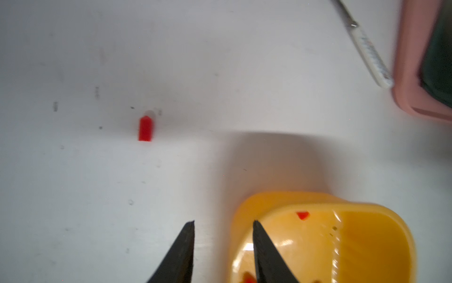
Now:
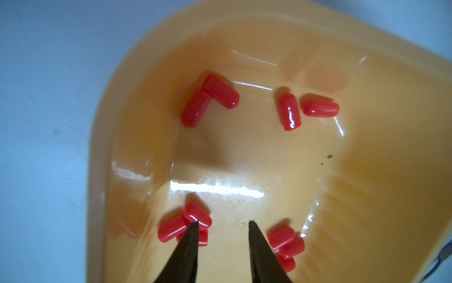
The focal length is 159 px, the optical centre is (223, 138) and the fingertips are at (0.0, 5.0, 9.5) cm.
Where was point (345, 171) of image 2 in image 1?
[346, 237]
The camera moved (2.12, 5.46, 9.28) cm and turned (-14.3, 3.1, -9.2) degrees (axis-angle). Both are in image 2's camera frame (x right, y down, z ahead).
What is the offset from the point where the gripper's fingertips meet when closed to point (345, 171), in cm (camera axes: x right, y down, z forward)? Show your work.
Match in image 1: (346, 237)
Lens distortion: small, but non-square pixels can throw off triangulation
Estimated depth ~ 12.8 cm
Right of the camera ~ 9.9 cm
Down from the camera ~ 2.5 cm
From the fingertips = (right, down, depth) - fingertips = (9.9, 2.5, 12.8) - (0.0, 5.0, 9.5) = (9.9, -2.5, 3.3) cm
Would the fingertips close on that exact spot? no
